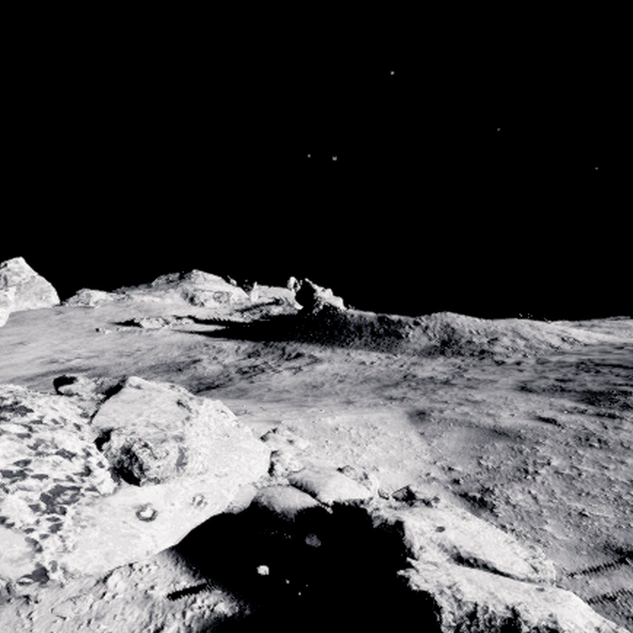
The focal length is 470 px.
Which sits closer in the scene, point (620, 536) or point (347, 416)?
point (620, 536)

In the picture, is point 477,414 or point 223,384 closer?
point 477,414

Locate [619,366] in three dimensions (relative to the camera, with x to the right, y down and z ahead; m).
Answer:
(8.88, 1.55, 13.34)

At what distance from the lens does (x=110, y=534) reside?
2127 mm

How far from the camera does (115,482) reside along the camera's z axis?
241cm

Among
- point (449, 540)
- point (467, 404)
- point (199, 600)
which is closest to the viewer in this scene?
point (199, 600)

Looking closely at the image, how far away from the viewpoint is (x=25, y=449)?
2.26m

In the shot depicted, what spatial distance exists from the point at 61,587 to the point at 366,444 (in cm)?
389

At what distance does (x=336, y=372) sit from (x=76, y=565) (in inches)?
683

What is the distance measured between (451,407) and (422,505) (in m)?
5.69

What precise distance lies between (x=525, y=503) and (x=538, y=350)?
69.0 feet

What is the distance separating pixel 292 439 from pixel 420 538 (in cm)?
229

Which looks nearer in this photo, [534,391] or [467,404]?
[467,404]

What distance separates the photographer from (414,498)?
11.7ft

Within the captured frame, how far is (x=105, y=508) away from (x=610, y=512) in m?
3.96

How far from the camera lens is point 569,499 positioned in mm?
4121

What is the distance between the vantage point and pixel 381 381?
15.1 m

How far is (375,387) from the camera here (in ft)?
44.8

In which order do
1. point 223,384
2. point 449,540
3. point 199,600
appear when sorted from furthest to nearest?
point 223,384 → point 449,540 → point 199,600

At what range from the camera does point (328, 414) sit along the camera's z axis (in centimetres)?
726

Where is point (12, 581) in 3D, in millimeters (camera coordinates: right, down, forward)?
(-1167, 1028, 1746)

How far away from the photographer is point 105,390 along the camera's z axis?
3.58m

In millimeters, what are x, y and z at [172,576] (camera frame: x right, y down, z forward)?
(-817, 1501, 2571)
